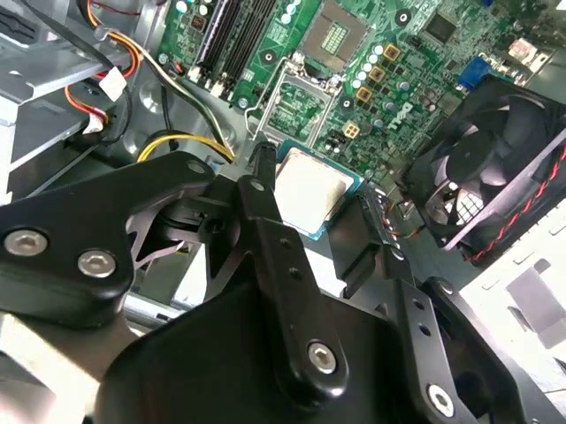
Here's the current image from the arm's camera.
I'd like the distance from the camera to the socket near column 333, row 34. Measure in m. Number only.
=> 0.269
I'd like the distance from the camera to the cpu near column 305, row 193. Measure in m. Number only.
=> 0.150
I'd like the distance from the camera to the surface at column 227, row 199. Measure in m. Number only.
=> 0.110
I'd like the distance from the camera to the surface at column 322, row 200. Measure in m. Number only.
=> 0.152
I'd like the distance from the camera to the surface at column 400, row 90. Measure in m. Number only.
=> 0.291
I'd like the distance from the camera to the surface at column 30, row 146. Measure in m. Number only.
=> 0.207
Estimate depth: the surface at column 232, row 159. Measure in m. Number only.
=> 0.309
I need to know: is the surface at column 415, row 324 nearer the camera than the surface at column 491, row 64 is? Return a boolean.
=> true
